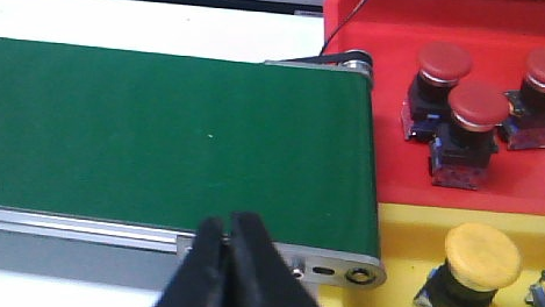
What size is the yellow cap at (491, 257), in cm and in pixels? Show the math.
Actual span: about 3.6 cm
Opposite edges: (446, 257), (520, 257)
Apparent span = 520 - 446 = 74 px
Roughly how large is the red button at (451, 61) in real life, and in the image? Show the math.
Actual span: about 3.6 cm
Opposite edges: (418, 61), (471, 61)
Apparent span = 471 - 418 = 53 px
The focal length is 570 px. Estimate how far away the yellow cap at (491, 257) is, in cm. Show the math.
Distance = focal length * actual span / apparent span = 570 * 3.6 / 74 = 27.7 cm
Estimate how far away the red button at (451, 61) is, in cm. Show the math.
Distance = focal length * actual span / apparent span = 570 * 3.6 / 53 = 38.7 cm
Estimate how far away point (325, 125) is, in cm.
37.3
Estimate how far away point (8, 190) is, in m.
0.331
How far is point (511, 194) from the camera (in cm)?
41.7
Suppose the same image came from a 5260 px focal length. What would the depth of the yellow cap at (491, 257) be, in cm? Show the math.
Distance = focal length * actual span / apparent span = 5260 * 3.6 / 74 = 255.9 cm
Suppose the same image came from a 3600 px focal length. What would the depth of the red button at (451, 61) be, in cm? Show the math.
Distance = focal length * actual span / apparent span = 3600 * 3.6 / 53 = 244.5 cm
